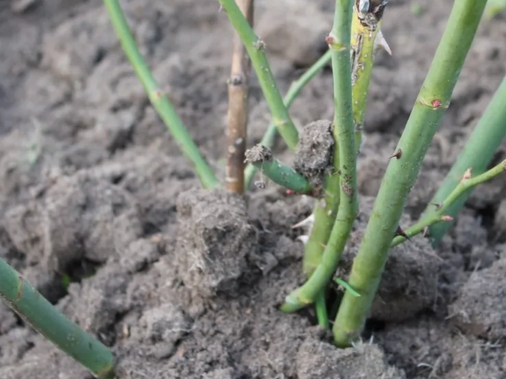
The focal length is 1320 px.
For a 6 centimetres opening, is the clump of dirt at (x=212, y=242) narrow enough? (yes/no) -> yes
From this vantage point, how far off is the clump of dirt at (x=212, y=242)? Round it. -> 54 centimetres
